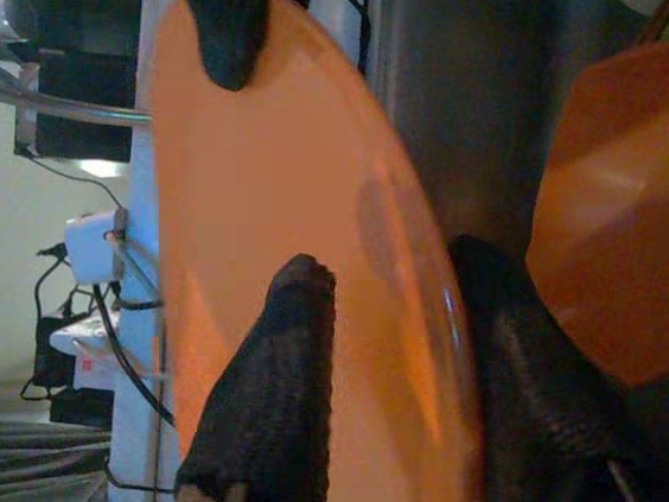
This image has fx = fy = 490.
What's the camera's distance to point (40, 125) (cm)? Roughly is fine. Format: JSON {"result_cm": 54}
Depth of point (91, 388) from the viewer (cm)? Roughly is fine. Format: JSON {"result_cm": 52}
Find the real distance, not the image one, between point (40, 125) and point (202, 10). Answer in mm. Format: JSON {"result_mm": 504}
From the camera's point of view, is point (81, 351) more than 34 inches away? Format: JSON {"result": false}
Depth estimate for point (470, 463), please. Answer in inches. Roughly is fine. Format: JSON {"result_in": 3}
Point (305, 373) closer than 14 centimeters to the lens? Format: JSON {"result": true}
